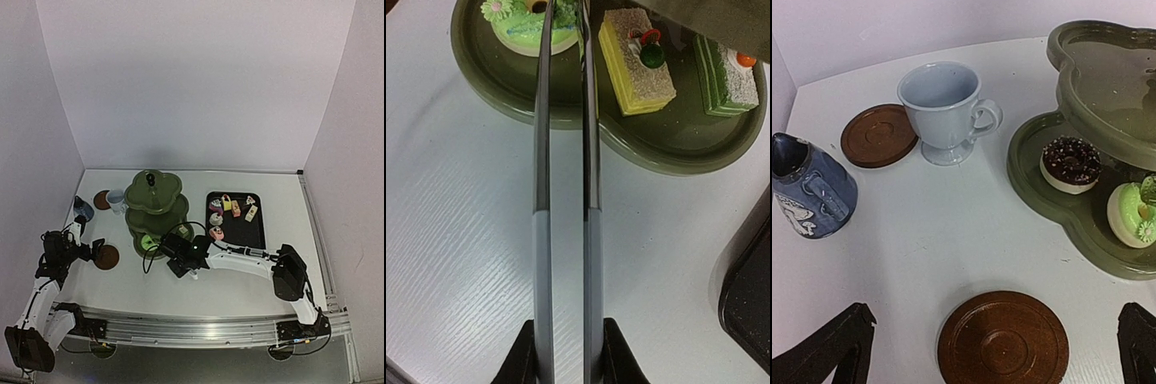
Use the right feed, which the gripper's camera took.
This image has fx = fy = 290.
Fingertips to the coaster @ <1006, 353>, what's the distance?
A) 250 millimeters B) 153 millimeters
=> B) 153 millimeters
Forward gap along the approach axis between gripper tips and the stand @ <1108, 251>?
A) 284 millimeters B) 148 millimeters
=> B) 148 millimeters
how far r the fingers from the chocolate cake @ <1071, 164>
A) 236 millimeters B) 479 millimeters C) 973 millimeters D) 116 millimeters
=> A) 236 millimeters
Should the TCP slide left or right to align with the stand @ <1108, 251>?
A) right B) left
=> A) right
